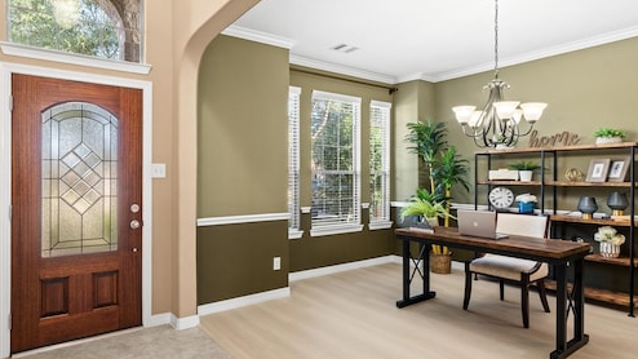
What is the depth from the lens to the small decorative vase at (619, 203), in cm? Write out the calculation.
Opposite edges: (617, 191), (617, 216)
Real size across the view ≈ 26.4 cm
Apparent size = 216 - 191 = 25 px
Focal length ≈ 390 px
Distance from the camera = focal length × real size / apparent size = 390 × 26.4 / 25 = 411.8 cm
